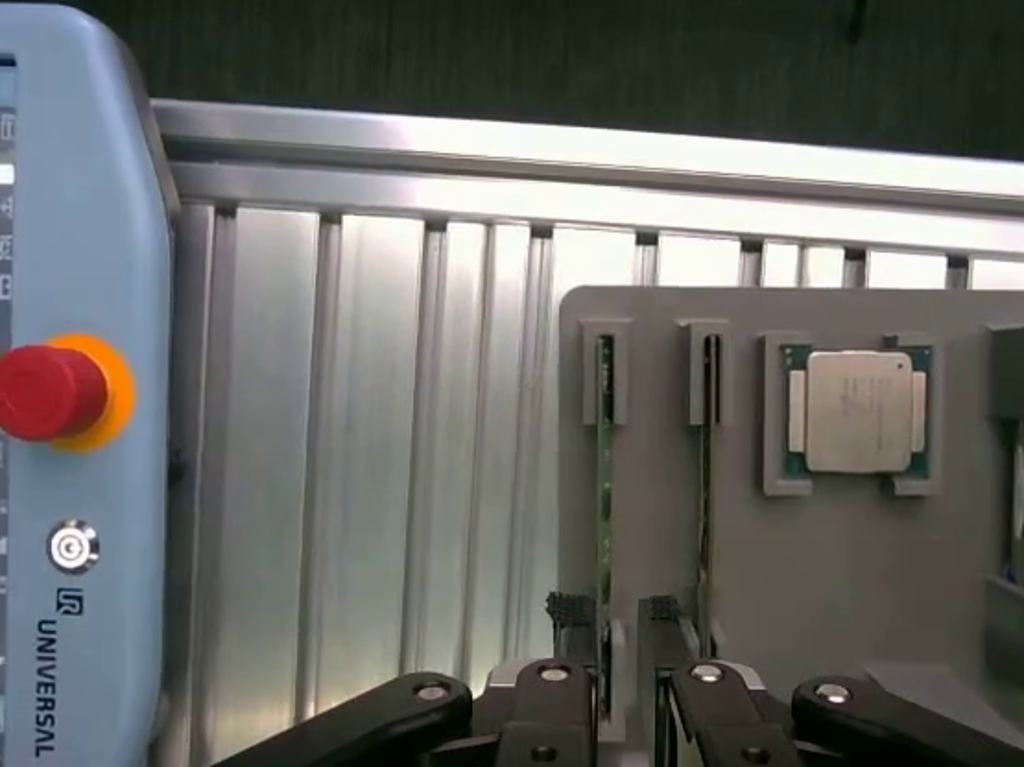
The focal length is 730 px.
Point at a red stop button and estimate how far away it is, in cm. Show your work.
Position in the image: (50, 384)
Edge pixels: (54, 347), (54, 439)
Size in the image = 439 − 347 = 92 px
Actual size ≈ 2.7 cm
Distance = focal length × actual size / size in the image = 730 × 2.7 / 92 = 21.4 cm
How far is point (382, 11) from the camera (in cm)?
110.3
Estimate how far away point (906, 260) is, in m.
0.276
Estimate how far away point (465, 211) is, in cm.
27.3
